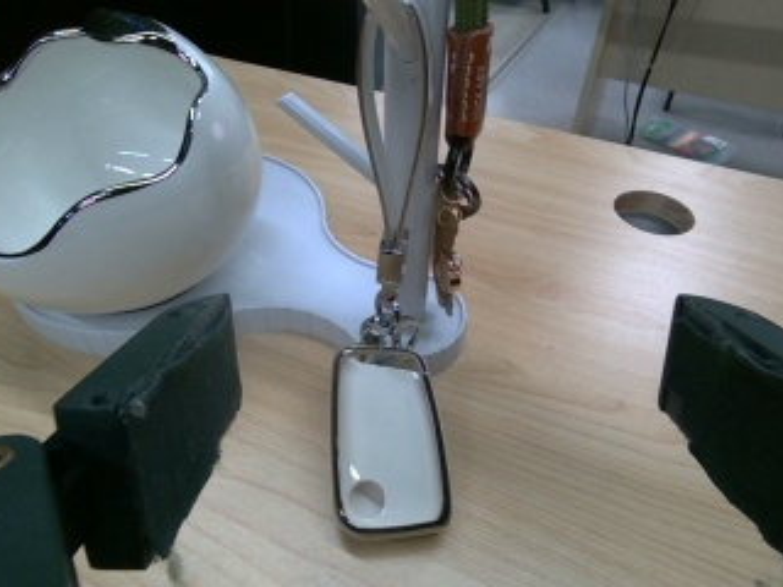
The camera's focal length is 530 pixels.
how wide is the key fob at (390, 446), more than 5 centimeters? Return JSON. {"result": false}
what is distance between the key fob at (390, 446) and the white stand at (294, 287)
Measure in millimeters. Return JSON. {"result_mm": 103}
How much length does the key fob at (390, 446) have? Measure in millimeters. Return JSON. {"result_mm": 61}
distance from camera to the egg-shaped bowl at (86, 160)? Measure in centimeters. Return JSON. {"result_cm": 26.7}
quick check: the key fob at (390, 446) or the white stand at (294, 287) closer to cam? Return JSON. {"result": "key fob"}
